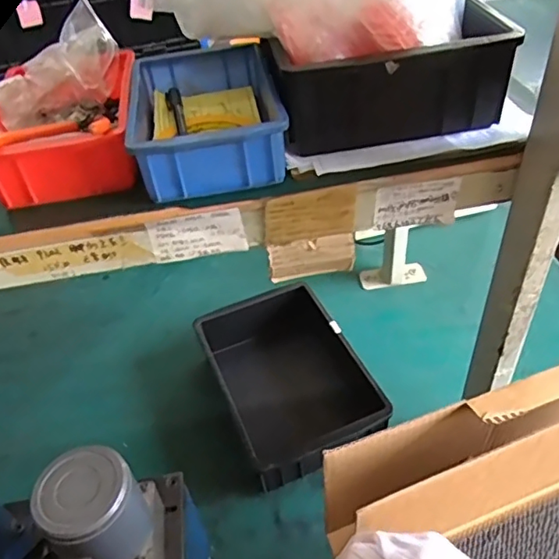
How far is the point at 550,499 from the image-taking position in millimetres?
506

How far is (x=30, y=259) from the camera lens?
48.7 cm

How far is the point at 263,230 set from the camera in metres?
0.50

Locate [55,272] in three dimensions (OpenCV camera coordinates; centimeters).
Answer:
(-20.3, -0.6, 49.9)

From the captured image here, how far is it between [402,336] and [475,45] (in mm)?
573

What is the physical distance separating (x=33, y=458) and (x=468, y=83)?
771mm

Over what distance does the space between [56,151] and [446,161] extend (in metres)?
0.34

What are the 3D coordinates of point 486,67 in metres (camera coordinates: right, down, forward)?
(0.171, -0.175, 0.455)

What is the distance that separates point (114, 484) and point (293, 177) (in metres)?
0.29

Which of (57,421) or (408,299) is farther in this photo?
(408,299)

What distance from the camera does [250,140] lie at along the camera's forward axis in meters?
0.45

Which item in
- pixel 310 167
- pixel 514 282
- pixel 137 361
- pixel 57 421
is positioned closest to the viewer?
pixel 310 167

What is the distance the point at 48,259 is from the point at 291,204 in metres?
0.22

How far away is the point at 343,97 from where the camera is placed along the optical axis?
474mm

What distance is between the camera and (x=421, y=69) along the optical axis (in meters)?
0.44

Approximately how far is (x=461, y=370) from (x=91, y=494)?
64.4 cm

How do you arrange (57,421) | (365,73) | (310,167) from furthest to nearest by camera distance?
(57,421) > (310,167) > (365,73)

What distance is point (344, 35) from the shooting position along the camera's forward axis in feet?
1.50

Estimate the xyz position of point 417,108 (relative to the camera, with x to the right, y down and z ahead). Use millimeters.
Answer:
(120, -149, 481)

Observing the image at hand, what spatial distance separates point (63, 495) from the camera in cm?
42.8

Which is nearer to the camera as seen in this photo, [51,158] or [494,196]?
[51,158]

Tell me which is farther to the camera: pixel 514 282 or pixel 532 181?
pixel 514 282

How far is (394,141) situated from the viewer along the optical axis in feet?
1.65
